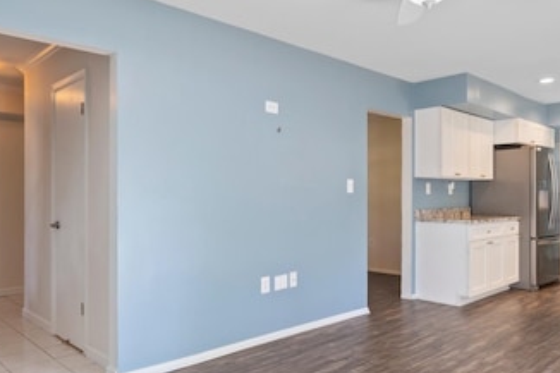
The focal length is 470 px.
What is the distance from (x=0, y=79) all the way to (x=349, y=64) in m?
3.85

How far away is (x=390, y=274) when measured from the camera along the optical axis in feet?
23.9

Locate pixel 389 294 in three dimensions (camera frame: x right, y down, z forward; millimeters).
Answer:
(1331, 1332, 5753)

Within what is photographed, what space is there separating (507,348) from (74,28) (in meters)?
3.83

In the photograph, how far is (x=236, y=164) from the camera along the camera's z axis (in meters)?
3.69

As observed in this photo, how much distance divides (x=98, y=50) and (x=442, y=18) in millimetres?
2442

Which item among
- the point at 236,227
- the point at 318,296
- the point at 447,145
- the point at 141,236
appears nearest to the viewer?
the point at 141,236

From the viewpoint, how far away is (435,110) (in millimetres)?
5271

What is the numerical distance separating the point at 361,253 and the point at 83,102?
293 centimetres

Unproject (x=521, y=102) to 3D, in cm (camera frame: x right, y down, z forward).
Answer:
(318, -110, 630)

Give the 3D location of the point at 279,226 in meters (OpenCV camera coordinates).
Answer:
(-0.01, 0.34, 4.01)

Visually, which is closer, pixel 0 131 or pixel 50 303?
pixel 50 303

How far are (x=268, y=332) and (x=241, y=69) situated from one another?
214cm

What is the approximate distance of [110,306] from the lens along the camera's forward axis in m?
3.03

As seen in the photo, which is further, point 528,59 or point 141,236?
point 528,59

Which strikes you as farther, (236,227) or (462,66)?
(462,66)

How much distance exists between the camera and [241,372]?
10.5 feet

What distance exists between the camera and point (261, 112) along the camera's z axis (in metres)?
3.89

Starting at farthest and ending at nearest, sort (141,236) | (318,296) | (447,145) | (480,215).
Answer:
1. (480,215)
2. (447,145)
3. (318,296)
4. (141,236)

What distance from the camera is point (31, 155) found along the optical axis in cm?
451

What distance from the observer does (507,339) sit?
390 centimetres

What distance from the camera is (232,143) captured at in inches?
144

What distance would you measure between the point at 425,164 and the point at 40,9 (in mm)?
4050
